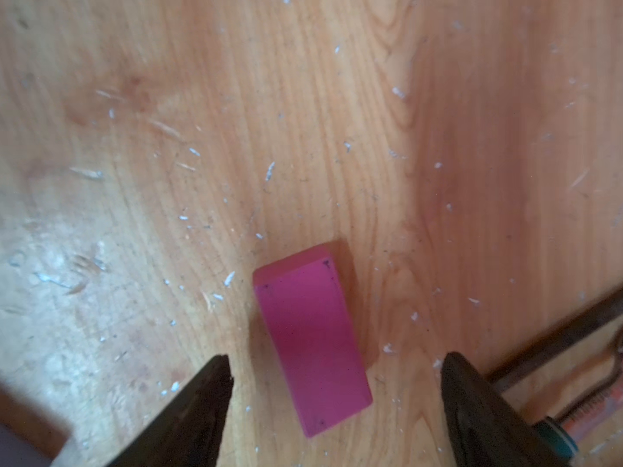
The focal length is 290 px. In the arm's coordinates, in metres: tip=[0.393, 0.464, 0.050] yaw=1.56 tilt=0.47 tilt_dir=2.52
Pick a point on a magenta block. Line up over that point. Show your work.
Magenta block: pixel (298, 291)
Going straight down, the gripper lands at: (331, 352)
Offset right in the picture ≈ -0.012 m
Offset up in the picture ≈ 0.022 m
Picture right, in the arm's axes = (cos(yaw), sin(yaw)) = (cos(1.56), sin(1.56)) = (0.011, 1.000)
Picture up, in the arm's axes = (-sin(yaw), cos(yaw)) = (-1.000, 0.011)
Move = offset right × picture right + offset up × picture up = -0.012 × (0.011, 1.000) + 0.022 × (-1.000, 0.011) = (-0.022, -0.012) m
Target = tip + move = (0.393, 0.464) + (-0.022, -0.012) = (0.371, 0.452) m
Distance to move = √((-0.022)² + (-0.012)²) = 0.025 m
Lined up before moving (within 0.02 m)? 0.025 ≥ 0.02, so no
